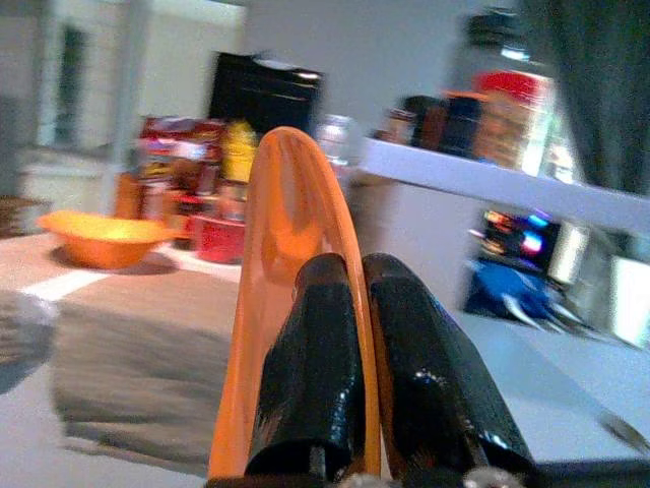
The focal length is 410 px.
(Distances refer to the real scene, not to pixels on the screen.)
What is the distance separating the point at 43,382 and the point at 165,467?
0.593ft

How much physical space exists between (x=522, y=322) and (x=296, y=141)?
1134mm

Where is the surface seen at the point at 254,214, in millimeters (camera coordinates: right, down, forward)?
(-33, -12, 187)

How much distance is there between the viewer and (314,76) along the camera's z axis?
993 millimetres

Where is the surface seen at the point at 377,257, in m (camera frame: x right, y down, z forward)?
(0.011, 0.004, 0.086)

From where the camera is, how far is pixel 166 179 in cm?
88.8

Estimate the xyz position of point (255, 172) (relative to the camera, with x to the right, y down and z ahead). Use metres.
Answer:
(-0.030, -0.029, 0.176)

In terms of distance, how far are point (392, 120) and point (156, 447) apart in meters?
0.705

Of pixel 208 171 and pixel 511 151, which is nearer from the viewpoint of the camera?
pixel 511 151

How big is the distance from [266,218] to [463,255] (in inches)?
12.36

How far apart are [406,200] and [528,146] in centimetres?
31.1

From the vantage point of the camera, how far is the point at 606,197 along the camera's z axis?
429 mm

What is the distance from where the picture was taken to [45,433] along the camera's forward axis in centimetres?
50.5

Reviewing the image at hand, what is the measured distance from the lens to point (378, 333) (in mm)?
67

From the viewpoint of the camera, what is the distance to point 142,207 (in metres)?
0.890

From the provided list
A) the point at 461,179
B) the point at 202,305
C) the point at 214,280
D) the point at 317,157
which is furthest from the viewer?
the point at 214,280

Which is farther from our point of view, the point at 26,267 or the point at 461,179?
the point at 26,267

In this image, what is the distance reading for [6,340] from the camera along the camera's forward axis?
0.471 m

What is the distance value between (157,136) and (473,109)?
67.6 centimetres

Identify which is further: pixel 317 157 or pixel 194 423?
pixel 194 423

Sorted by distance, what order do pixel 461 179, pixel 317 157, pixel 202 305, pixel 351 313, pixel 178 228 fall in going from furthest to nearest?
pixel 178 228 → pixel 202 305 → pixel 461 179 → pixel 317 157 → pixel 351 313

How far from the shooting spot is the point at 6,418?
506 millimetres

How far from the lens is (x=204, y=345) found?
0.462 m
